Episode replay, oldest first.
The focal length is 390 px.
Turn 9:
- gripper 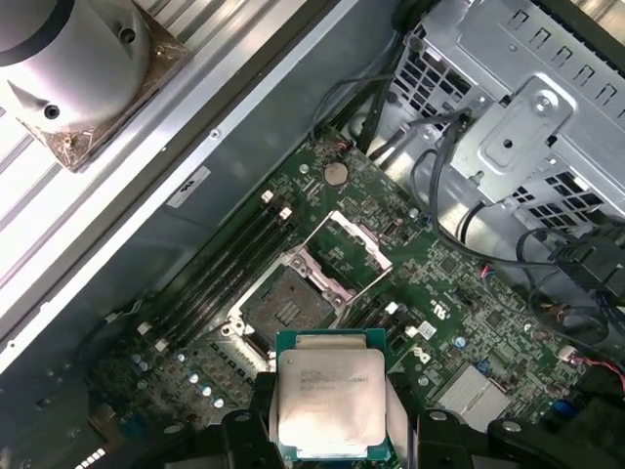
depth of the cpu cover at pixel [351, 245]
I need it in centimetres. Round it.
The camera is 33 cm from the cpu cover at pixel [351, 245].
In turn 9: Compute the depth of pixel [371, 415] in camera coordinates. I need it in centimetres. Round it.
Its depth is about 15 cm.
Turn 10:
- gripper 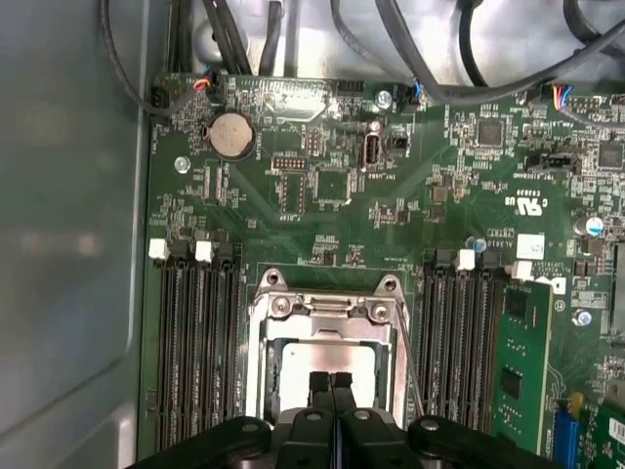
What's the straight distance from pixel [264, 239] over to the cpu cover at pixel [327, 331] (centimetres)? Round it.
Somewhere around 5 cm.
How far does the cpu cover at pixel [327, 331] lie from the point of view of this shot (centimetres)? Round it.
18 cm.
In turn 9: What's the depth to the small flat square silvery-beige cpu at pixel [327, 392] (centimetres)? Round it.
15 cm, roughly.
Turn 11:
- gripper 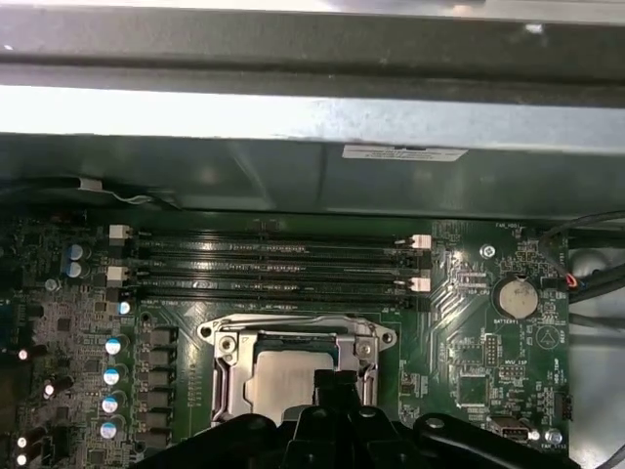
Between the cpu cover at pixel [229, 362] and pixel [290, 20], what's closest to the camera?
Going with pixel [290, 20].
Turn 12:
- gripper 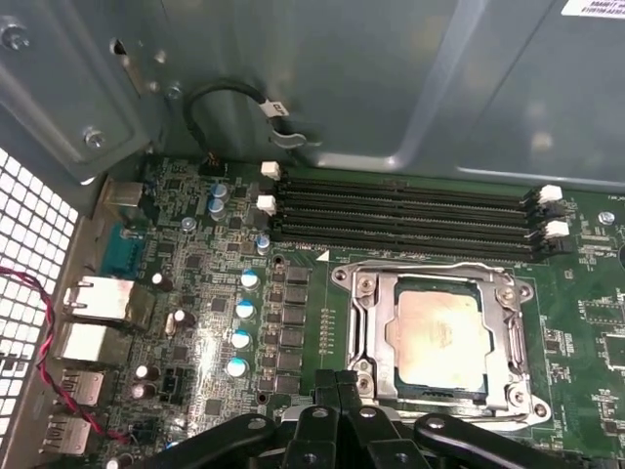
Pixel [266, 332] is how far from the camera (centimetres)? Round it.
It's roughly 18 cm from the lens.
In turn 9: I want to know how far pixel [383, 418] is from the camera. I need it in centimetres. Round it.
The depth is 15 cm.
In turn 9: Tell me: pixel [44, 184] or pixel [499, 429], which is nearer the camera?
Pixel [499, 429] is nearer.
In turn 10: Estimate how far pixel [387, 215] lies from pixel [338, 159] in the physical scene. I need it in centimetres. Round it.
Around 4 cm, point to point.
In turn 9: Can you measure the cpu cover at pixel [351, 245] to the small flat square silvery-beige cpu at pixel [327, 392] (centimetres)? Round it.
Around 19 cm.
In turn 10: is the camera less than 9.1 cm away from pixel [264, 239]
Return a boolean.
false
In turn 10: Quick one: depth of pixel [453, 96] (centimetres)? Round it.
Maybe 17 cm.
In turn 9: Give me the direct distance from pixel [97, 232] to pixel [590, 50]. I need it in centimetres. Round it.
approx 32 cm
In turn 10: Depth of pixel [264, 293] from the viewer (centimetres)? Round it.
Maybe 18 cm.
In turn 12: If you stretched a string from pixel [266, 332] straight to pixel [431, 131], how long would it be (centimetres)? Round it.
~13 cm
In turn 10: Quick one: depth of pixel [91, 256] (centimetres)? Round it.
Its depth is about 15 cm.
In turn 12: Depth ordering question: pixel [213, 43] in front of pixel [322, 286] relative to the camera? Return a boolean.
true
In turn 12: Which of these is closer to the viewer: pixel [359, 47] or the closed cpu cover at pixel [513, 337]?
Pixel [359, 47].
